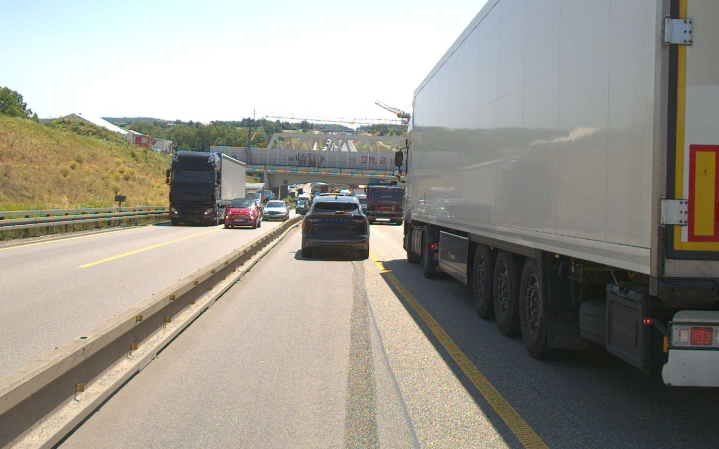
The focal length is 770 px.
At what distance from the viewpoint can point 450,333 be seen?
9131 mm

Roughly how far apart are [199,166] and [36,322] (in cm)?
3305

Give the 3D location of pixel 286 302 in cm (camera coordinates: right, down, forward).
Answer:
(-109, 112, 1151)

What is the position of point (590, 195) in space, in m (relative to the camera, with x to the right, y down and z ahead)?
(1.80, -0.22, 6.01)

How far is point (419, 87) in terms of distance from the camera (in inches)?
674

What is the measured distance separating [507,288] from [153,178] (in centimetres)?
7112

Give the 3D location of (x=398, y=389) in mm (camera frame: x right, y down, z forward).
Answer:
(316, 1273, 6234)

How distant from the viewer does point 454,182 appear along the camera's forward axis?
1233cm

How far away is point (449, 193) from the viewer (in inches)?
504

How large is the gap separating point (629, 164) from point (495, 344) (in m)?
3.59

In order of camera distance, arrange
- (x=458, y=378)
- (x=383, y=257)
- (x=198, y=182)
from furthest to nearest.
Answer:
(x=198, y=182)
(x=383, y=257)
(x=458, y=378)

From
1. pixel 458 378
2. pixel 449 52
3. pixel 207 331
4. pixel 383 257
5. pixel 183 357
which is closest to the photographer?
pixel 458 378

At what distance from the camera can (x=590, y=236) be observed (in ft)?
19.7

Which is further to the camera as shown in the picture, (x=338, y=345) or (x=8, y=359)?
(x=338, y=345)

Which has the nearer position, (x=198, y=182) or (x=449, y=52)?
(x=449, y=52)

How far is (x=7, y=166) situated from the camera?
132 feet

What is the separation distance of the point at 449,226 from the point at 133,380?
7.25m

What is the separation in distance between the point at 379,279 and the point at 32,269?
724 cm

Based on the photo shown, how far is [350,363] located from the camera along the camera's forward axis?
7234 millimetres

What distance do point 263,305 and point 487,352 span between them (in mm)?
4203

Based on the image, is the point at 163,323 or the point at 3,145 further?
the point at 3,145

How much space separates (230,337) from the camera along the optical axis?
28.1 feet

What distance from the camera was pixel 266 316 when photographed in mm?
10125
